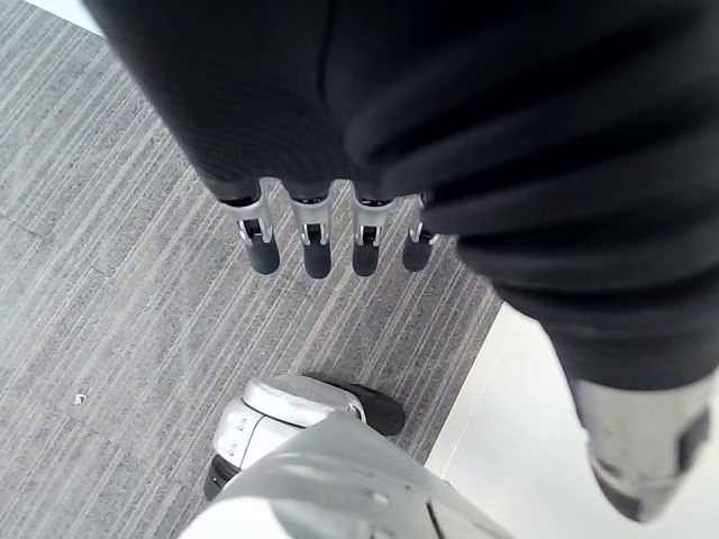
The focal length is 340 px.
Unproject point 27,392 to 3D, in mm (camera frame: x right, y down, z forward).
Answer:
(-555, 183, 540)

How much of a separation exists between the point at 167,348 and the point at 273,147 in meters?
0.575

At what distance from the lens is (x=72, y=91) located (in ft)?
1.935

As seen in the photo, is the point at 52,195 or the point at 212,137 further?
the point at 52,195

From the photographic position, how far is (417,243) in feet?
0.636

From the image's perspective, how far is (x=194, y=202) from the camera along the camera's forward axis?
575 millimetres

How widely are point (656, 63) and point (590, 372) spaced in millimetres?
62

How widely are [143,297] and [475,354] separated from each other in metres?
0.555

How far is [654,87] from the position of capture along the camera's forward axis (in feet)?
0.146

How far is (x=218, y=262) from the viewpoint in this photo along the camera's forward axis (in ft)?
1.853

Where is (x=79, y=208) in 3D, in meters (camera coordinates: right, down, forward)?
(-0.490, -0.120, 0.568)

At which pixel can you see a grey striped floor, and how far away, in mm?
(114, 281), 556 mm

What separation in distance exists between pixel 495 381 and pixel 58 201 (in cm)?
76.8

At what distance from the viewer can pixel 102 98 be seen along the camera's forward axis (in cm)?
59.0

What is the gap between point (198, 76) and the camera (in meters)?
0.060

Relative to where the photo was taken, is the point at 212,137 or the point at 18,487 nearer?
the point at 212,137

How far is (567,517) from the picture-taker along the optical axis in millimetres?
300

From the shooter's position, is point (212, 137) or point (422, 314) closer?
point (212, 137)
